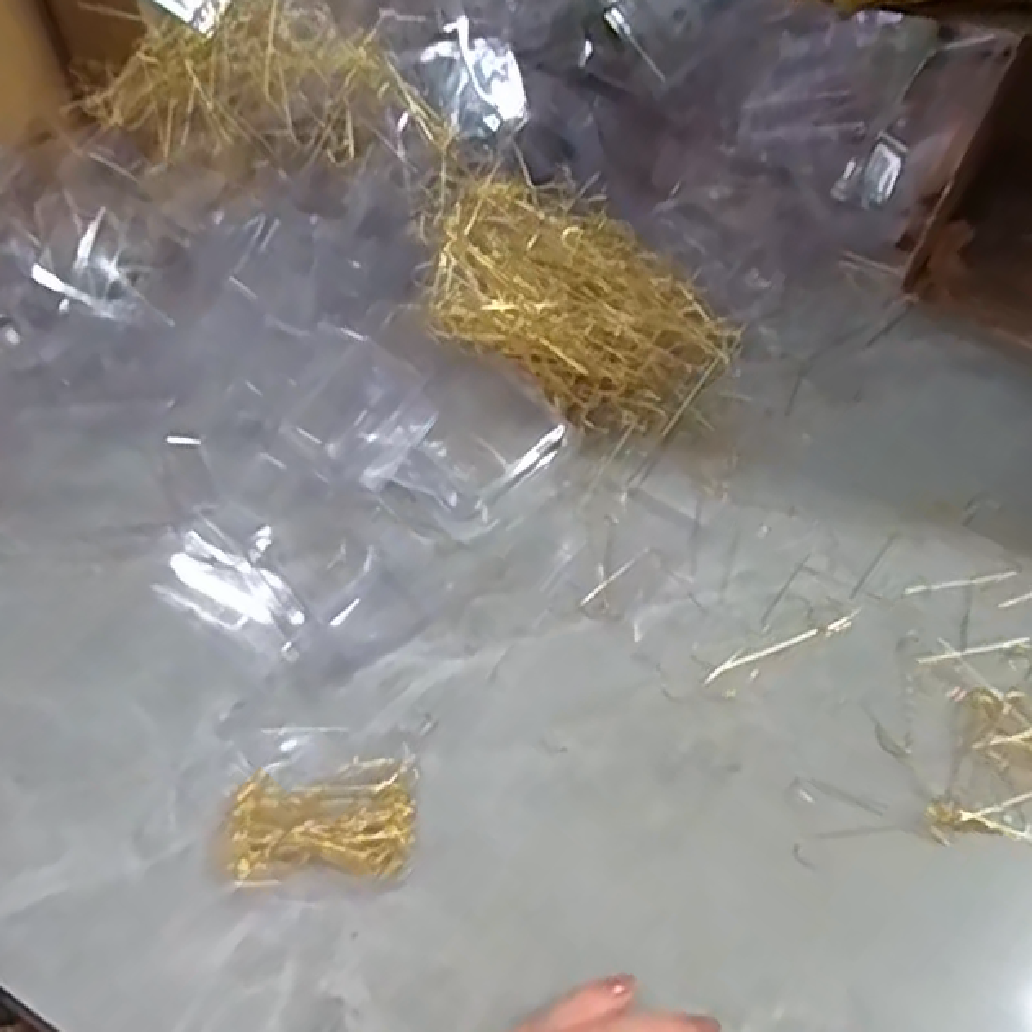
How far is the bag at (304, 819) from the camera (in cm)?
36.8
